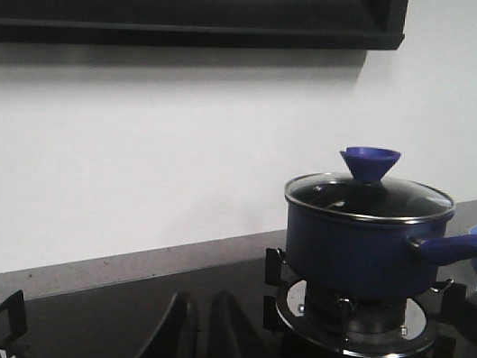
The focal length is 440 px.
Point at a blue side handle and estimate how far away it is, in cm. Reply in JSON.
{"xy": [440, 252], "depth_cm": 38.0}
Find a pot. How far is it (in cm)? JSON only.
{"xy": [365, 230], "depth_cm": 41.3}
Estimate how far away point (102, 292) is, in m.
0.564
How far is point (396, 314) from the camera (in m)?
0.469
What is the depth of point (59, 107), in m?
0.586
